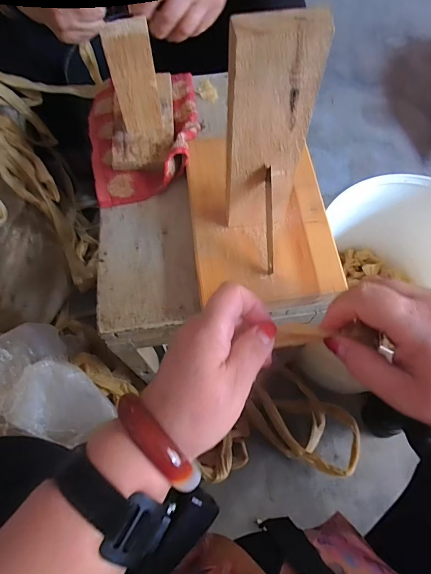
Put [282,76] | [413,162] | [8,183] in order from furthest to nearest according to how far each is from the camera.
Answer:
1. [413,162]
2. [8,183]
3. [282,76]

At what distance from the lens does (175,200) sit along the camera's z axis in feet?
1.424

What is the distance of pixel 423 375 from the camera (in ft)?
0.706

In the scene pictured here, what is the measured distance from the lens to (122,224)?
420 mm

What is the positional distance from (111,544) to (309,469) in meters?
0.624

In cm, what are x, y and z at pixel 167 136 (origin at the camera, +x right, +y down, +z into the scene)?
(-5.8, -18.1, 45.2)

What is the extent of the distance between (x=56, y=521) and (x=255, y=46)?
0.931 feet

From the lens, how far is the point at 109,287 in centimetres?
38.7

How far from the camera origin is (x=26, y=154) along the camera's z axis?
630 millimetres

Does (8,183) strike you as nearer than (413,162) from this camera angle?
Yes

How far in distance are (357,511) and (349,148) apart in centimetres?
90.3

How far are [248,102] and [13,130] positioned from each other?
0.529 metres

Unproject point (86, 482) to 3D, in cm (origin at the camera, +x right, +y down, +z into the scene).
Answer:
(-7.1, 10.8, 20.7)

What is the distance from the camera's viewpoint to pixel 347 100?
1.142m

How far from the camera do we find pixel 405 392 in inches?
8.78

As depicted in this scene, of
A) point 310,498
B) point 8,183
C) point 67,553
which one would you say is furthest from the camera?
point 310,498

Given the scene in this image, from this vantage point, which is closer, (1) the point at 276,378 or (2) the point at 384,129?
(1) the point at 276,378

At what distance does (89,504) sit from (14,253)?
1.967 feet

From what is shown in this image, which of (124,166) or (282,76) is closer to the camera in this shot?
(282,76)

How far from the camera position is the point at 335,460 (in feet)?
2.425

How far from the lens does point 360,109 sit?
1.122 meters

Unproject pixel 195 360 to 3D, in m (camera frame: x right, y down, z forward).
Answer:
(-0.012, 0.044, 0.226)

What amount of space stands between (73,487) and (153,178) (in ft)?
1.092
